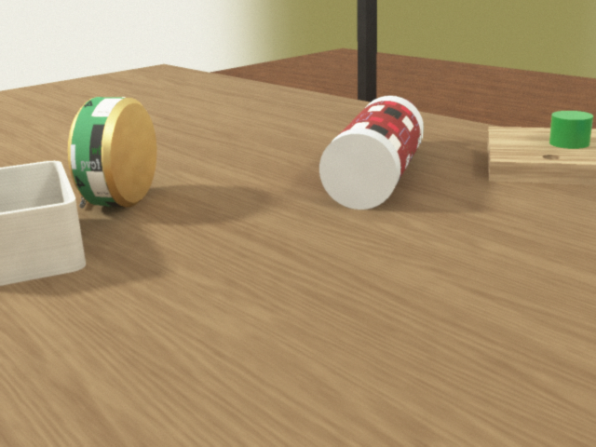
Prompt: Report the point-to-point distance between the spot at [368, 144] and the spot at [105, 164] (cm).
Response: 19.2

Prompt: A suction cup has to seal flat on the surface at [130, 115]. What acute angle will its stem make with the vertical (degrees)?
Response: 90

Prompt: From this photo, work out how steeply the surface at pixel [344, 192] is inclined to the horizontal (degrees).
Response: 90

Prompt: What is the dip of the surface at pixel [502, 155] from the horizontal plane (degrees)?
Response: 0

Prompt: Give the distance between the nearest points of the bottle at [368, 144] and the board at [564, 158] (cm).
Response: 5.8

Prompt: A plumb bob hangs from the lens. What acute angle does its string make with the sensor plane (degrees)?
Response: 22

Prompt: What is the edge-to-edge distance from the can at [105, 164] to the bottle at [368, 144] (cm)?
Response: 14.3

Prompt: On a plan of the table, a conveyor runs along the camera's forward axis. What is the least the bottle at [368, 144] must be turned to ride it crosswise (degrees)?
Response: 72

